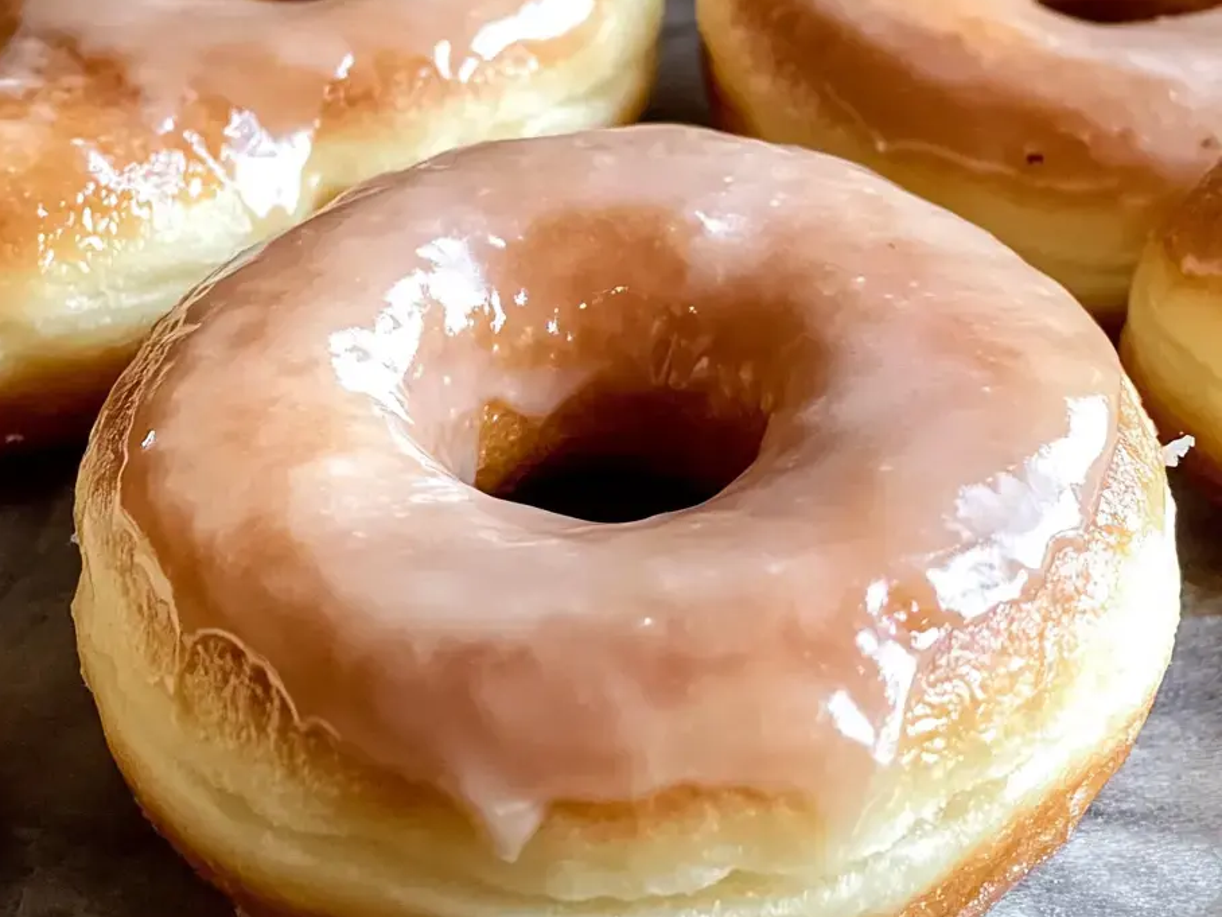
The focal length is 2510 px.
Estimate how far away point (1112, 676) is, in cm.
21.6
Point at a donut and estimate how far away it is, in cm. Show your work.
Position in the image: (645, 640)
Edge pixels: (74, 607), (1174, 558)
Size in the image = sqrt((1174 - 74)^2 + (607 - 558)^2) = 1101 px
Real size ≈ 9.3 cm
Depth = focal length * real size / size in the image = 2510 * 9.3 / 1101 = 21.2 cm
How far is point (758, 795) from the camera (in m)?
0.197
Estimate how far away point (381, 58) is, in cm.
28.0
